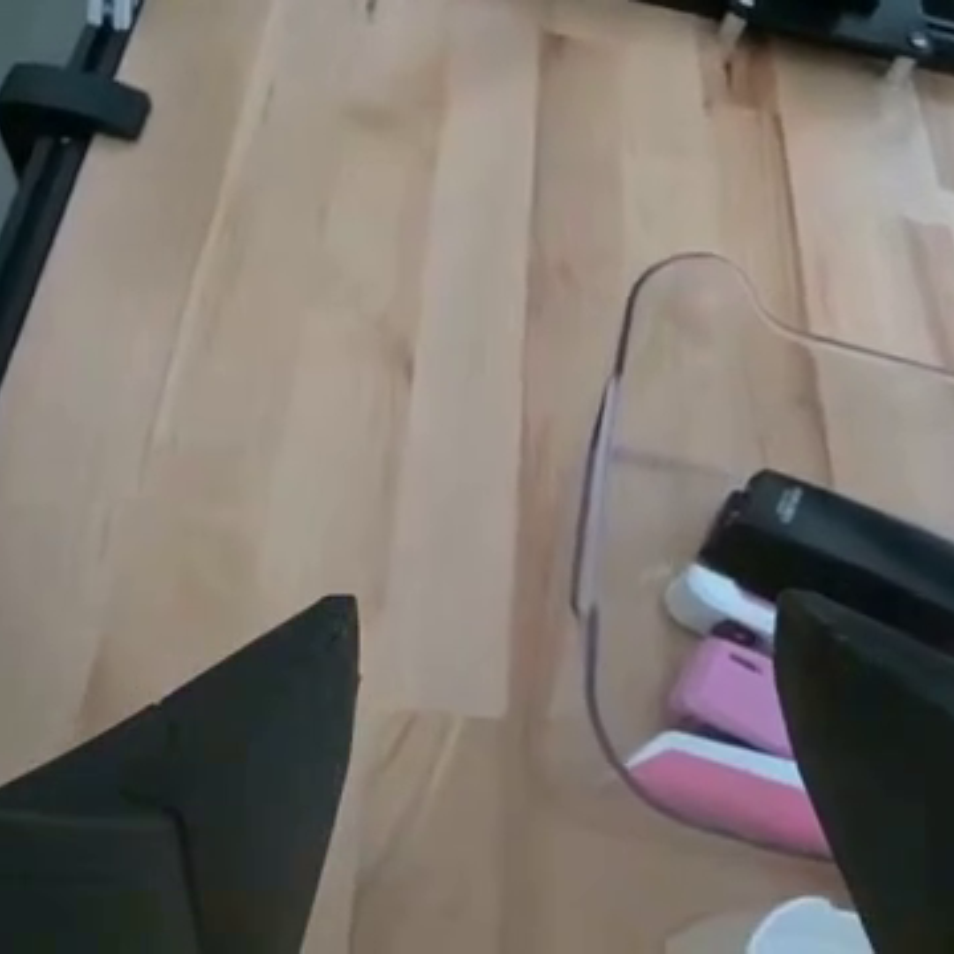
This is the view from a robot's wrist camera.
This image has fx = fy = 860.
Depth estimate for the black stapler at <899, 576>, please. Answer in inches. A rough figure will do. around 12 inches
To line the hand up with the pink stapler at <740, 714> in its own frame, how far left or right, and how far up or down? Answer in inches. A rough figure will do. 3 inches to the right and 5 inches down
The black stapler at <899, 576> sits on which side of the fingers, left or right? right
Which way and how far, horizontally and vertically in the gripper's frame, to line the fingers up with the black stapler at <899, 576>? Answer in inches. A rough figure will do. 5 inches to the right and 3 inches down
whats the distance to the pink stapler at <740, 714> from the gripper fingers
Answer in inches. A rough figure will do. around 8 inches
